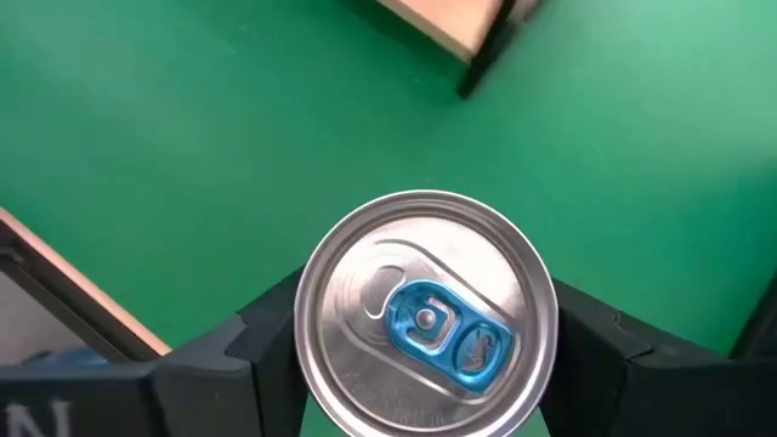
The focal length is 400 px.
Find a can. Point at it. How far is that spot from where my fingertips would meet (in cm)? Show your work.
Where the fingertips would meet: at (425, 286), depth ≈ 10.9 cm
Can: at (427, 305), depth ≈ 7.8 cm
Forward = object depth - fingertip depth = 7.8 - 10.9 = -3.1 cm
Right of the fingertips ≈ -0.3 cm
Down from the fingertips ≈ -0.2 cm
Straight-line distance = √(forward² + right² + down²) = √((-3.1)² + (-0.3)² + (-0.2)²) = 3.1 cm
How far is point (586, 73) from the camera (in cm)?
25.4
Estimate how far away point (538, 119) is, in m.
0.250
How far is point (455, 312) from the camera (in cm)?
7.7
